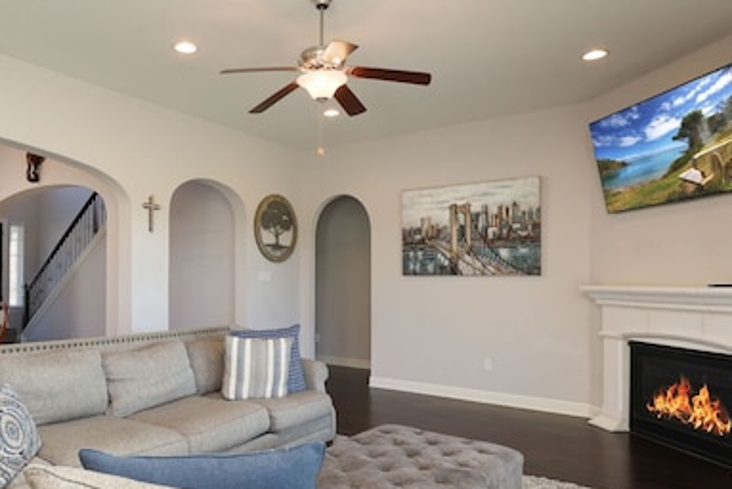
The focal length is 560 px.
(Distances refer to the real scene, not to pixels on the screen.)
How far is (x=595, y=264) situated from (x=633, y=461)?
192 centimetres

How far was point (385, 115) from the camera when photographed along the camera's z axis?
582 cm

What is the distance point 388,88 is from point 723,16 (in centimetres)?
224

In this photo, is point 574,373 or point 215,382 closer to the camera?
point 215,382

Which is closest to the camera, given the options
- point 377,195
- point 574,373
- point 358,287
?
point 574,373

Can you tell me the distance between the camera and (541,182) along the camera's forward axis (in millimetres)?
5873

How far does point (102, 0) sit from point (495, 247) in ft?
14.1

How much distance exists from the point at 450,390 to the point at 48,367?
14.4 ft

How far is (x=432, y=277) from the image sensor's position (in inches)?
251

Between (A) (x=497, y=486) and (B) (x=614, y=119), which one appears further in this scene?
(B) (x=614, y=119)

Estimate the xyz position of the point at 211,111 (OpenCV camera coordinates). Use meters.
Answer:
(-1.53, -1.29, 5.43)

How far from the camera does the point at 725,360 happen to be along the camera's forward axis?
14.3ft

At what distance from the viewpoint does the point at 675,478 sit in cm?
390

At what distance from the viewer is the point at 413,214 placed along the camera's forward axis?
6.49 m

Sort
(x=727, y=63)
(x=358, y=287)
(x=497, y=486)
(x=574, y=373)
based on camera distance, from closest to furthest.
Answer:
(x=497, y=486)
(x=727, y=63)
(x=574, y=373)
(x=358, y=287)

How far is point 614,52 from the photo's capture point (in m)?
4.52

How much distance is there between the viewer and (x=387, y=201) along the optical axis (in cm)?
669

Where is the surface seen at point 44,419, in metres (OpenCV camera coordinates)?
(-1.66, 0.91, 2.65)

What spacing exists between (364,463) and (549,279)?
3740mm

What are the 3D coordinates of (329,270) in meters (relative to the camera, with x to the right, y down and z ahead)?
(-0.57, 0.39, 8.37)

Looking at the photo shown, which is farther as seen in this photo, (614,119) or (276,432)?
(614,119)

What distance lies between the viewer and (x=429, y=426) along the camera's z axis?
4922 mm

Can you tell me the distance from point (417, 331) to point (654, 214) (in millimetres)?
2540
